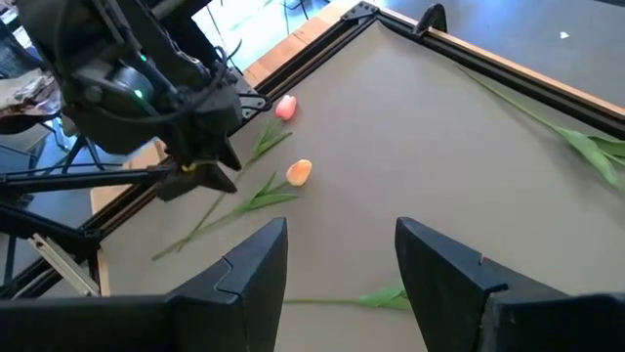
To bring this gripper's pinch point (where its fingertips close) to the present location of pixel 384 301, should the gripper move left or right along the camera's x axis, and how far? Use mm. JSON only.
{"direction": "right", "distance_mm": 66}

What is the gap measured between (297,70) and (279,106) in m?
0.110

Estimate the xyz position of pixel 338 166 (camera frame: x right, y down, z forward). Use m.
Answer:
(0.031, -0.015, 0.498)

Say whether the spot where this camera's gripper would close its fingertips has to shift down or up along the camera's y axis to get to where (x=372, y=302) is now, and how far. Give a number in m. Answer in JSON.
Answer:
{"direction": "down", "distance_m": 0.132}

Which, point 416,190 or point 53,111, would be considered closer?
point 416,190

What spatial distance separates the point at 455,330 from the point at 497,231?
1.146 ft

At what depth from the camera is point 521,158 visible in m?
0.399

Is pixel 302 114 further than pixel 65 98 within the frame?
Yes

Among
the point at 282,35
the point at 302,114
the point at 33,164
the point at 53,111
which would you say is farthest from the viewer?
the point at 33,164

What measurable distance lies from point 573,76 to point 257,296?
5.797 ft

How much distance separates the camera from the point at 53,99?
1887 mm

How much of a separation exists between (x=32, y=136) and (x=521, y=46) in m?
3.744

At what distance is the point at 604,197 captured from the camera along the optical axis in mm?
345

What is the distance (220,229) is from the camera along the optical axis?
521 millimetres

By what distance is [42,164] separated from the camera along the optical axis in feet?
8.660

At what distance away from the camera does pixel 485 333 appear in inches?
2.37

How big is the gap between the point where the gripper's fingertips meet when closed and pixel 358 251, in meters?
0.322

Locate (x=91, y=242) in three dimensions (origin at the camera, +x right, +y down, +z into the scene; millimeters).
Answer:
(-433, 125, 597)

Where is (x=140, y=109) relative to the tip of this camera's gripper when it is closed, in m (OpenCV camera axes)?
(-0.167, -0.077, 0.167)

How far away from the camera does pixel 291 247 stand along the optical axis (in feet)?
1.499

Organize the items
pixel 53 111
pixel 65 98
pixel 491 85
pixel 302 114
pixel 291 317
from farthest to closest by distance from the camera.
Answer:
pixel 53 111, pixel 302 114, pixel 491 85, pixel 291 317, pixel 65 98

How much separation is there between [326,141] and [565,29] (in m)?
1.638

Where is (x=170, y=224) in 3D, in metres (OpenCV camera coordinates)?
(-0.267, 0.086, 0.567)

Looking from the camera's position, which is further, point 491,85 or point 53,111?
point 53,111

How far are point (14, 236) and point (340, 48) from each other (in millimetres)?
661

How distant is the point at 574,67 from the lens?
4.526ft

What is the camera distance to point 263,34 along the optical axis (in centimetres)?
249.8
